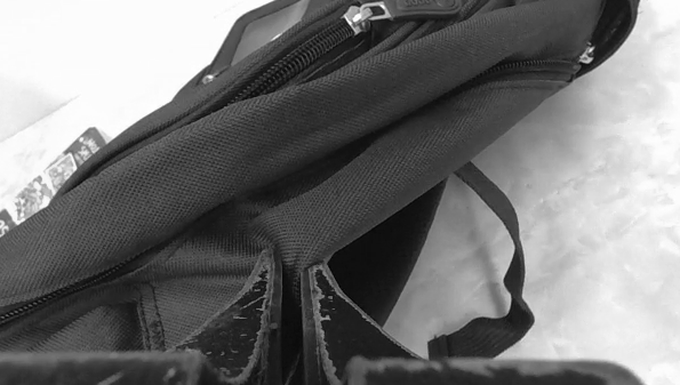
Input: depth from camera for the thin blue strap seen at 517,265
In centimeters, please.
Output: 29.5 centimeters
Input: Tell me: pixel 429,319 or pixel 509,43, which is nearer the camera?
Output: pixel 509,43
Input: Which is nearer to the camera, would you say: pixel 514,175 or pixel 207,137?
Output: pixel 207,137
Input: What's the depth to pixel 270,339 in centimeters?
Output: 8.2 centimeters
